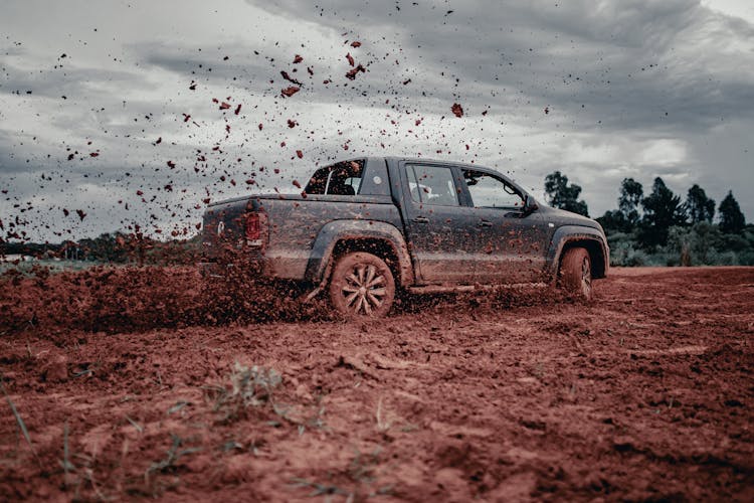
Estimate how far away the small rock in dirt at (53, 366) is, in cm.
420.3
